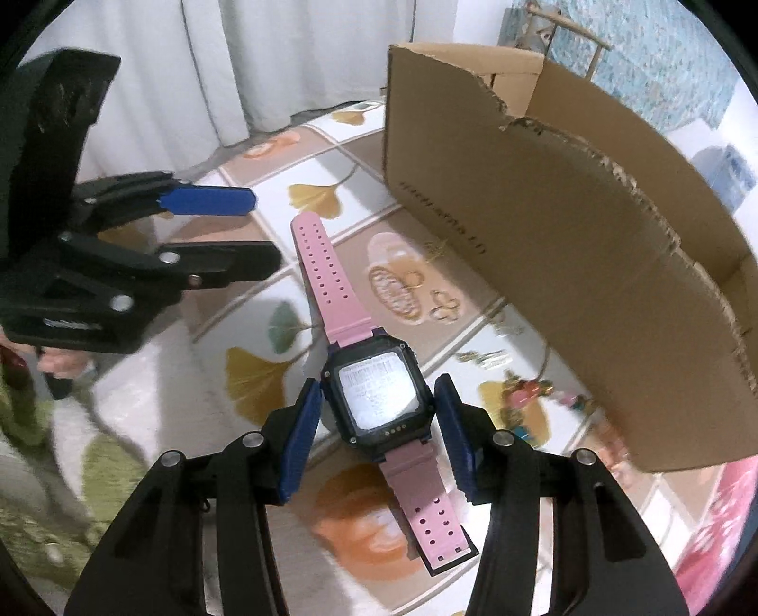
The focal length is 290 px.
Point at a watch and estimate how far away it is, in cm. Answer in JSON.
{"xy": [380, 398], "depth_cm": 10.9}
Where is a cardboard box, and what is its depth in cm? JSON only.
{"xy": [572, 206], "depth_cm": 8.2}
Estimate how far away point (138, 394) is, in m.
0.127
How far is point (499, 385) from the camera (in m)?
0.138
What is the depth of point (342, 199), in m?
0.190
